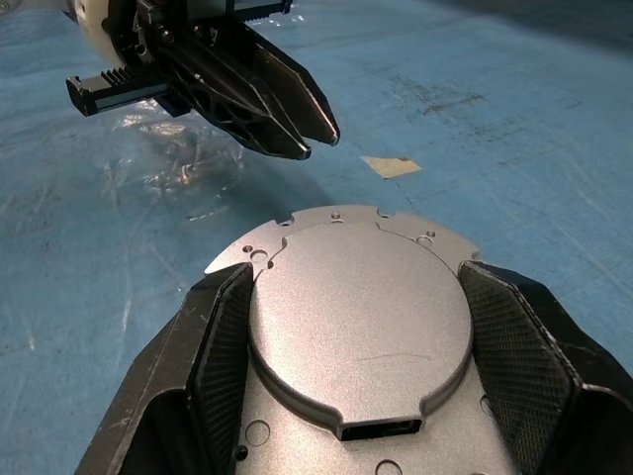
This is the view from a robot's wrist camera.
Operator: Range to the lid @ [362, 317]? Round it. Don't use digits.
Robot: nine centimetres
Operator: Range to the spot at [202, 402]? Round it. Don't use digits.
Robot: six centimetres
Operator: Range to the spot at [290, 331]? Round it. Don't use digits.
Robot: nine centimetres
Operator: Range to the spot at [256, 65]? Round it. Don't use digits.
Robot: sixteen centimetres
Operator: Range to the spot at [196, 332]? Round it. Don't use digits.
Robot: seven centimetres
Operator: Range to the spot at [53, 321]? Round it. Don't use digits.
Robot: fifteen centimetres
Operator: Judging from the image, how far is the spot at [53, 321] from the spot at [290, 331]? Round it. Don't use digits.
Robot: twelve centimetres
